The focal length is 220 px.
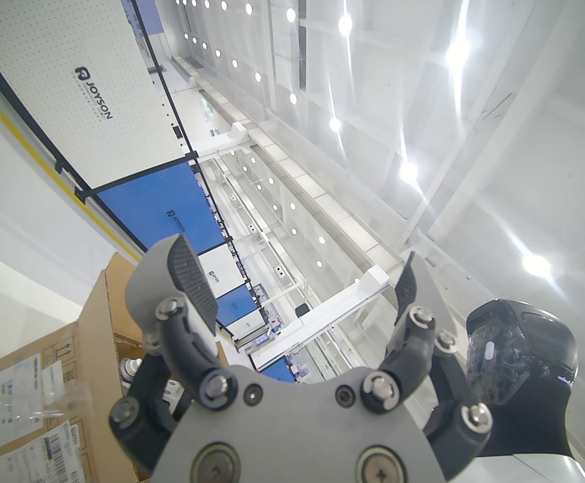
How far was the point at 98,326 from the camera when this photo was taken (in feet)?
0.80

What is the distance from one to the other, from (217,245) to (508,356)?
10.820ft

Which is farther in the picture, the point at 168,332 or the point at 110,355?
the point at 110,355

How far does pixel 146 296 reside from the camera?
77 mm

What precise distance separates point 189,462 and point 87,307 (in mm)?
350

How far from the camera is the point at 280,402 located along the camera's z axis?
0.06m

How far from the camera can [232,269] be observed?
379.9cm

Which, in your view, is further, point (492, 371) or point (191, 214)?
point (191, 214)

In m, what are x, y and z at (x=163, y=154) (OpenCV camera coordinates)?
(-1.300, -0.837, 2.058)

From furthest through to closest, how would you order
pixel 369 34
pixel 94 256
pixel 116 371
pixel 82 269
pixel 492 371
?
pixel 369 34, pixel 94 256, pixel 82 269, pixel 492 371, pixel 116 371

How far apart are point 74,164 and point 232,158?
798.8 centimetres

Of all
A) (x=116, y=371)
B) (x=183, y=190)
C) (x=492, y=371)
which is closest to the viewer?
(x=116, y=371)

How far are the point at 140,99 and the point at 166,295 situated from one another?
2.34 m

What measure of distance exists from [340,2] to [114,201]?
17.084 feet

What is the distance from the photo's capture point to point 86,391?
0.24m

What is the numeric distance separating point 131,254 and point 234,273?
5.652ft

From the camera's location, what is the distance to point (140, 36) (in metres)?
1.49

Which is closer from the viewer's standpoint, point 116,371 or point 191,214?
point 116,371

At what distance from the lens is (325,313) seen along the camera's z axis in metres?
5.98

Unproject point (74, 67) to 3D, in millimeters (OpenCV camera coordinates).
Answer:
(-1573, -1214, 1353)

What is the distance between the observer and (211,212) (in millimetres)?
2792

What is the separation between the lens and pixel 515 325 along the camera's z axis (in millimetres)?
367

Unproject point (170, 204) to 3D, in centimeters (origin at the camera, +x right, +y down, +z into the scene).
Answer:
(-144.4, -41.7, 243.0)
